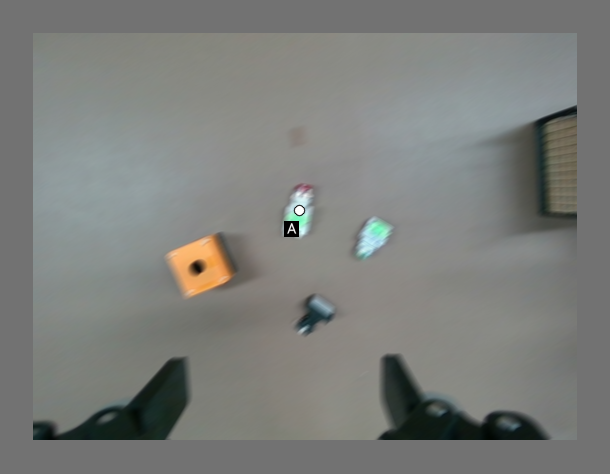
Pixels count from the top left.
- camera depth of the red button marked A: 53.2 cm
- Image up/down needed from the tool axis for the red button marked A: up
